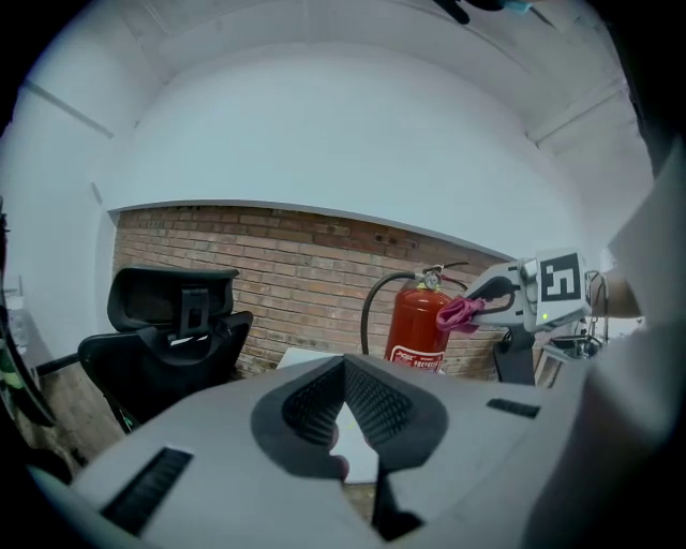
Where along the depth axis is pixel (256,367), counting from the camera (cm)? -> 78.6
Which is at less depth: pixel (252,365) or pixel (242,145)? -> pixel (242,145)
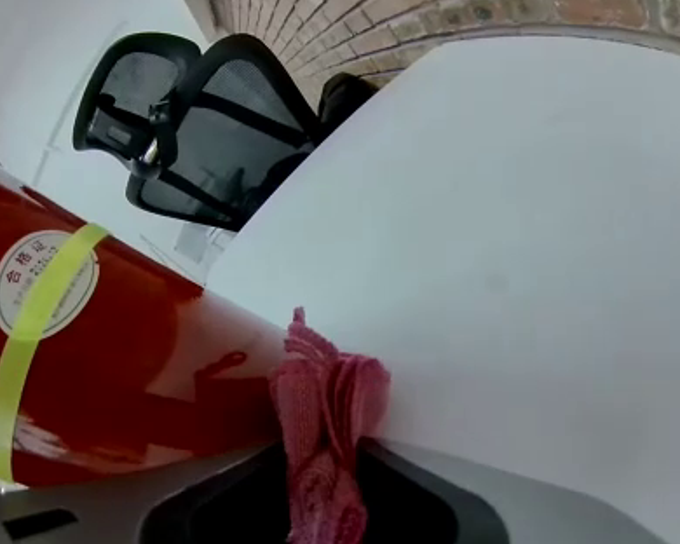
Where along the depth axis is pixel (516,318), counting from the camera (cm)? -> 11.4
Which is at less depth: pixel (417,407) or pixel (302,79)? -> pixel (417,407)
